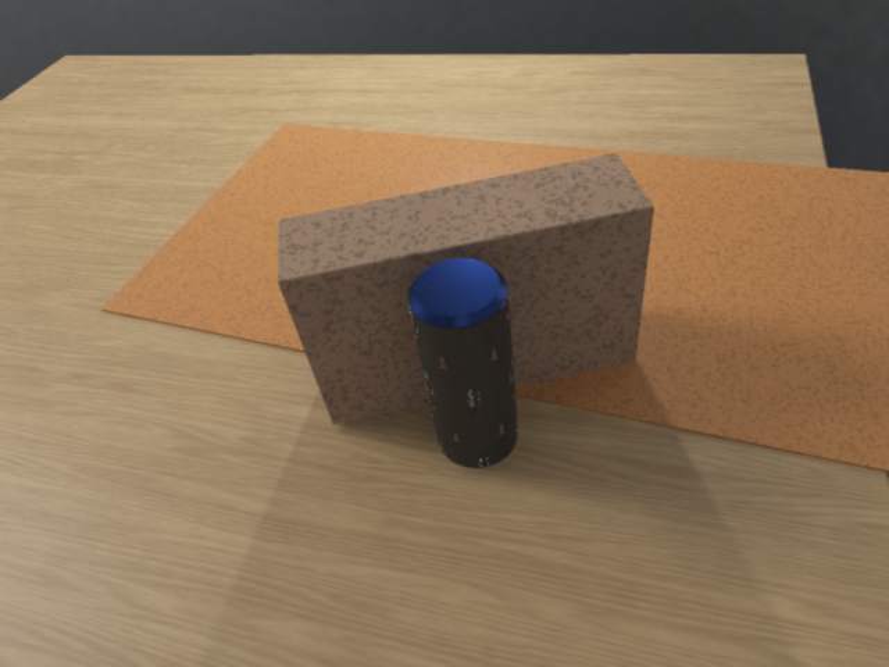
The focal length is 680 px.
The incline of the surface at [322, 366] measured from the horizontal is 90°.
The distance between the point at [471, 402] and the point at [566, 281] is 96 millimeters.
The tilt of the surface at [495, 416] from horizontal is 90°.
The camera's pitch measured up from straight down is 45°.
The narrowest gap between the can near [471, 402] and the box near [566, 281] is 6 millimeters.
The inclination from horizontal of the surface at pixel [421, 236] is 0°.
